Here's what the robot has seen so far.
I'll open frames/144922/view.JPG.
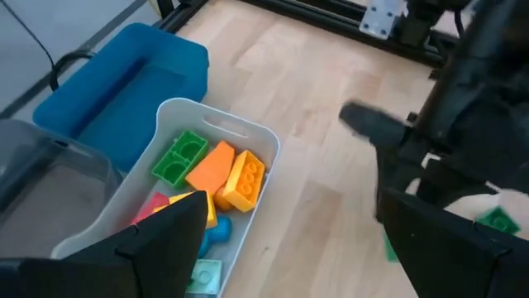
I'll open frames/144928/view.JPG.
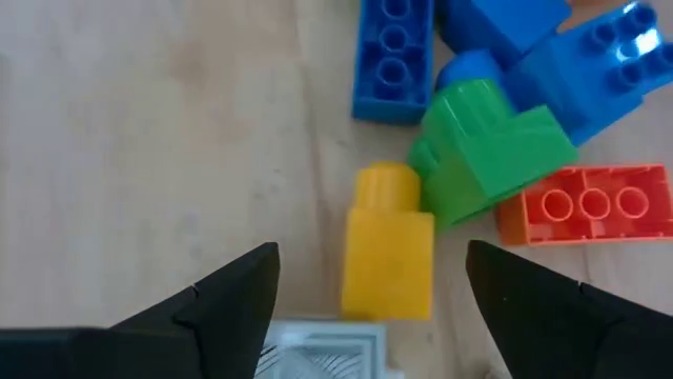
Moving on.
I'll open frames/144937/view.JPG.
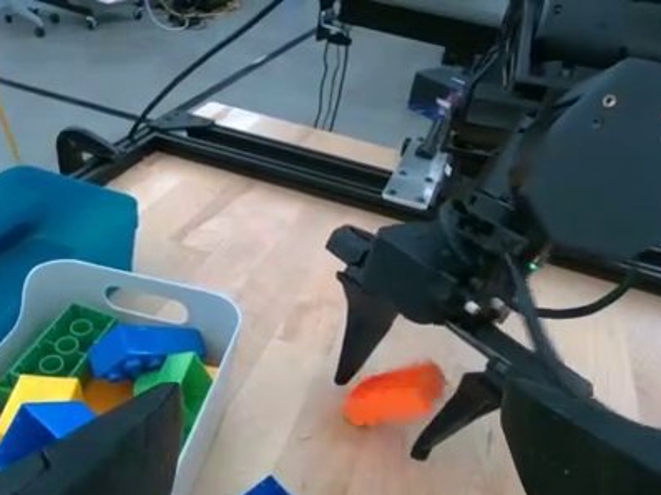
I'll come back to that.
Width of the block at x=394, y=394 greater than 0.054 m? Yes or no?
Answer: no
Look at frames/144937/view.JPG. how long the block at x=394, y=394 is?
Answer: about 0.072 m
